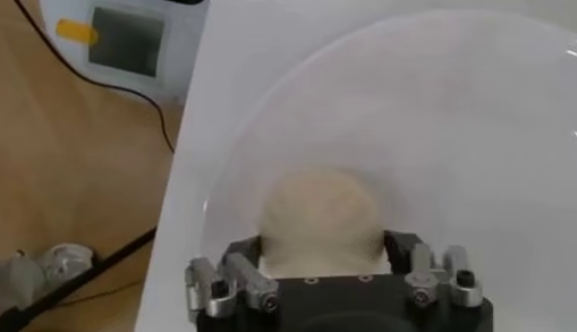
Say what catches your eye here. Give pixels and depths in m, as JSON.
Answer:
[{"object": "white plate", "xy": [484, 112], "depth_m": 0.230}]

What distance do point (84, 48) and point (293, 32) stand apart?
733 millimetres

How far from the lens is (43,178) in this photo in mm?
1074

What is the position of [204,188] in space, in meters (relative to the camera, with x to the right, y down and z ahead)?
(-0.057, 0.015, 0.258)

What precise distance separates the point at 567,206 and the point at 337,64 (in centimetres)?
17.1

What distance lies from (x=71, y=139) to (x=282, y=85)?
102.7 centimetres

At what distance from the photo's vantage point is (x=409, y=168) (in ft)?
0.78

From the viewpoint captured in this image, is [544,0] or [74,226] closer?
[544,0]

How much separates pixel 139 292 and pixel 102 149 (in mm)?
417

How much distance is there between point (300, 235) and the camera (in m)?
0.23

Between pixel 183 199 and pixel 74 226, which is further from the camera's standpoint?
pixel 74 226

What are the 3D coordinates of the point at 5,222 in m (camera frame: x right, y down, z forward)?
(-0.800, 0.160, 1.087)

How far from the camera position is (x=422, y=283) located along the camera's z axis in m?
0.15

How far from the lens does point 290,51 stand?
0.834 feet

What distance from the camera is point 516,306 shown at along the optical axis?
232 mm

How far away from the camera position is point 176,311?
10.15 inches

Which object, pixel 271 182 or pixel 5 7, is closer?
pixel 271 182

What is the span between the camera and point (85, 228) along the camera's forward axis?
1.06m
